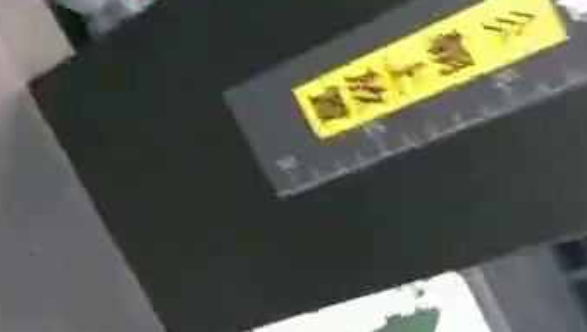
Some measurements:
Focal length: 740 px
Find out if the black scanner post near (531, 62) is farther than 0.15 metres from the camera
Yes
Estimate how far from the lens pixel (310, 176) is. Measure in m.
0.285
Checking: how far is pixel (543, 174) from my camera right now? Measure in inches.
10.1
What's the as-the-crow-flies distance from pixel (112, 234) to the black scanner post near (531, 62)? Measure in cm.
19.2
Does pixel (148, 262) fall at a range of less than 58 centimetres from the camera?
Yes
